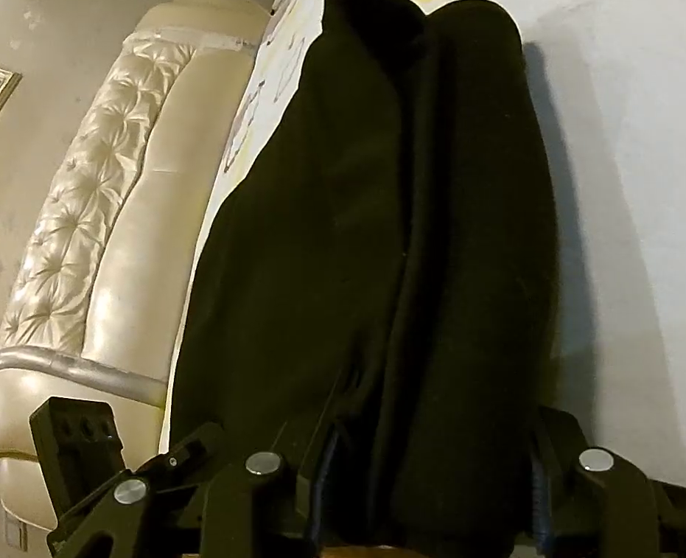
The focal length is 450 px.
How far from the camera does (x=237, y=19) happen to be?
5.291 feet

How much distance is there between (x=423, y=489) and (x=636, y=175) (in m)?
0.087

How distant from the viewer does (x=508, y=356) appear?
3.48 inches

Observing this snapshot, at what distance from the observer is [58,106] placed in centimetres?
152.7

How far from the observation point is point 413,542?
8.5 cm

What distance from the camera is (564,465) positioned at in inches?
2.75

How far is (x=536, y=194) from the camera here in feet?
0.332

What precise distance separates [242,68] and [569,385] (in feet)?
5.549

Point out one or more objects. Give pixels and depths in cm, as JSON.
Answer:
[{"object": "padded cream headboard", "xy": [86, 243], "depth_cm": 118.8}]

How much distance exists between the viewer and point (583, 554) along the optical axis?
56 millimetres

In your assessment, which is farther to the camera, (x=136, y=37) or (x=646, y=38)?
(x=136, y=37)

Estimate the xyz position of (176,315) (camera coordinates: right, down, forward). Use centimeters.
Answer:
(-45.2, 9.7, 116.8)

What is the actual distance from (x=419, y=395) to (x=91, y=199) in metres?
1.436

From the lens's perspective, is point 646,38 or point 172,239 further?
point 172,239

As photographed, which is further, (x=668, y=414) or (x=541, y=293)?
(x=541, y=293)

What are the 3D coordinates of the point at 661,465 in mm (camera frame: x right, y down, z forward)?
(61, 39, 69)

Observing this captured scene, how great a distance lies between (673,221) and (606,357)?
34 millimetres

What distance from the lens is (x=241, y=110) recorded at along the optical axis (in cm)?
132.8
